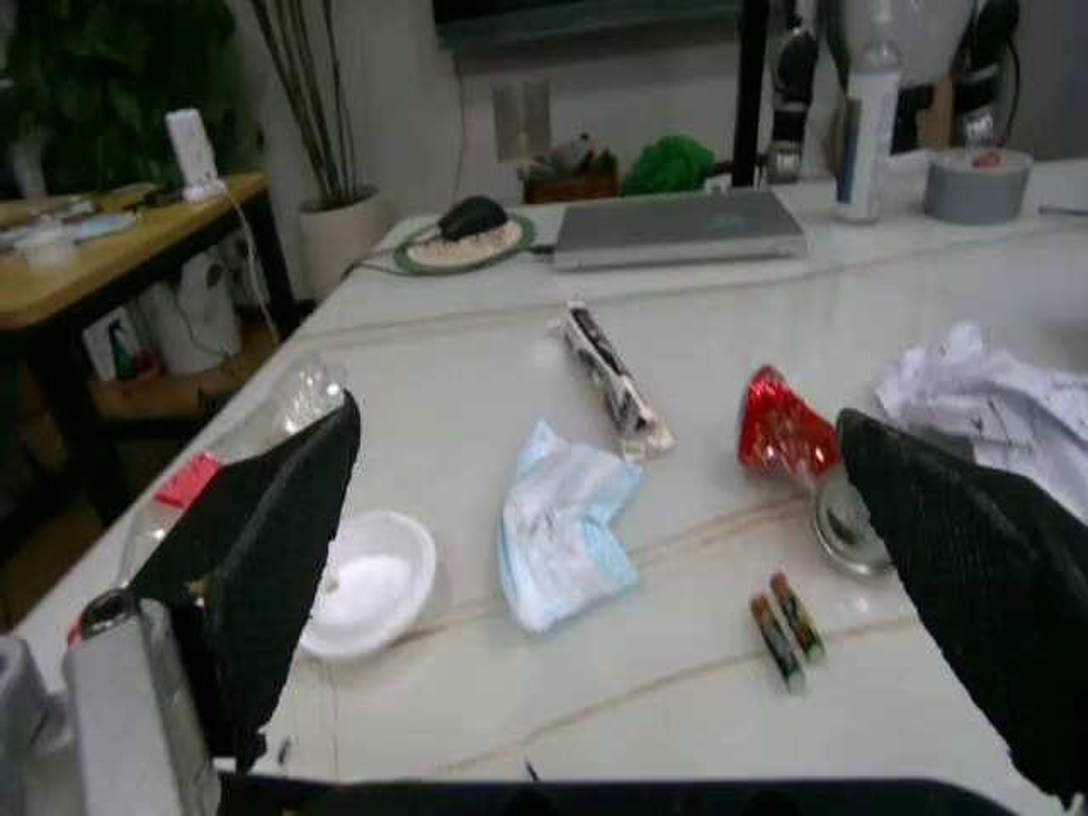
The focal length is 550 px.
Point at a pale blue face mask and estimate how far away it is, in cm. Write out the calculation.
Pixel: (561, 556)
Edges: (500, 525), (611, 530)
Size in pixels = sqrt((611 - 500)**2 + (530 - 525)**2) = 111 px
True size ~ 7.1 cm
Depth = focal length * true size / size in pixels = 550 * 7.1 / 111 = 35.2 cm
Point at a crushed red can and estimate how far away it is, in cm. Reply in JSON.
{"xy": [784, 437], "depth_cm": 36.4}
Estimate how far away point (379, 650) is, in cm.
31.6
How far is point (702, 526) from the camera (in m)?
0.360
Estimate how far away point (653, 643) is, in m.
0.300
